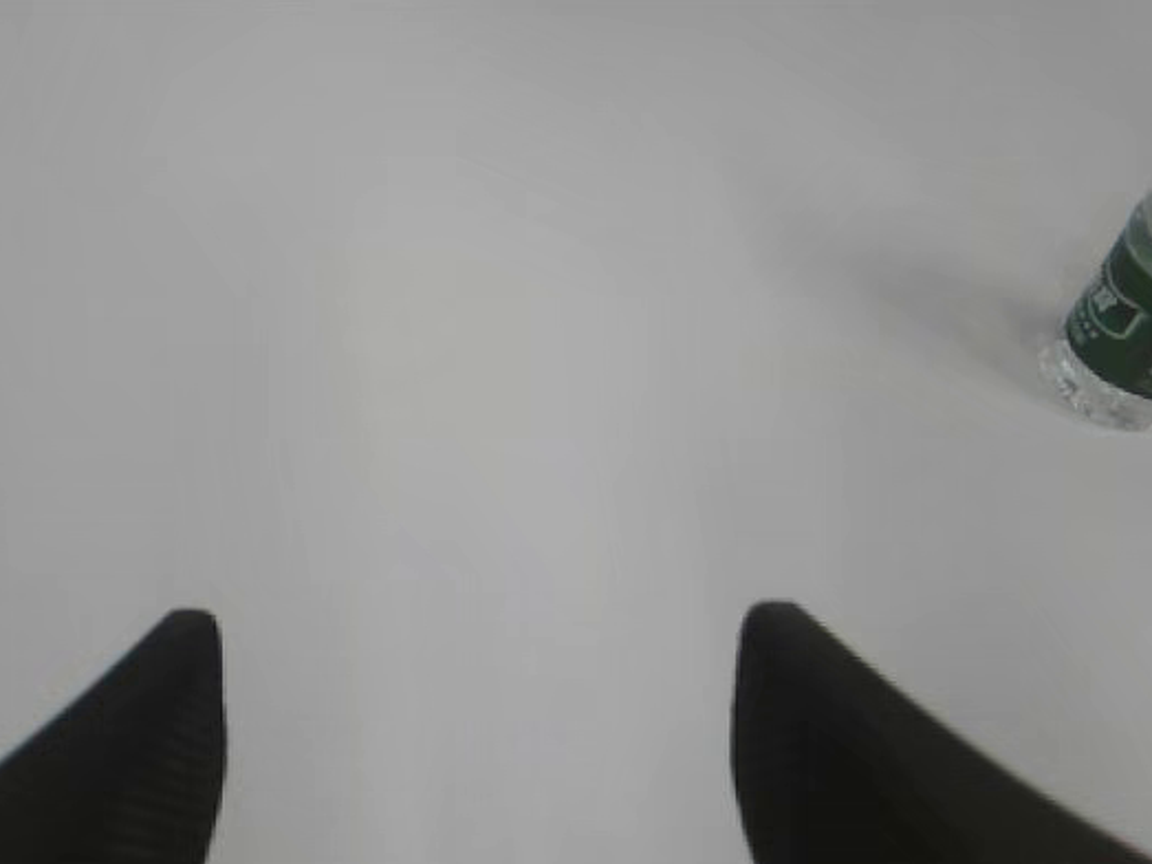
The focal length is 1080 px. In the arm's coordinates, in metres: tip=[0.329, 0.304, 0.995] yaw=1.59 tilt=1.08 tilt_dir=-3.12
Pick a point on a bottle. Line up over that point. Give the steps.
Bottle: pixel (1104, 353)
Where the gripper would land: below the image
Error right in the image ≈ 0.261 m
Error up in the image ≈ 0.249 m
Image right, in the arm's axes = (cos(yaw), sin(yaw)) = (cos(1.59), sin(1.59)) = (-0.019, 1.000)
Image up, in the arm's axes = (-sin(yaw), cos(yaw)) = (-1.000, -0.019)
Move = error right × image right + error up × image up = 0.261 × (-0.019, 1.000) + 0.249 × (-1.000, -0.019) = (-0.254, 0.256) m
New position = tip + move = (0.329, 0.304) + (-0.254, 0.256) = (0.075, 0.560) m
Length of the move = √((-0.254)² + 0.256²) = 0.361 m
Lined up before moving (within 0.02 m)? 0.361 ≥ 0.02, so no
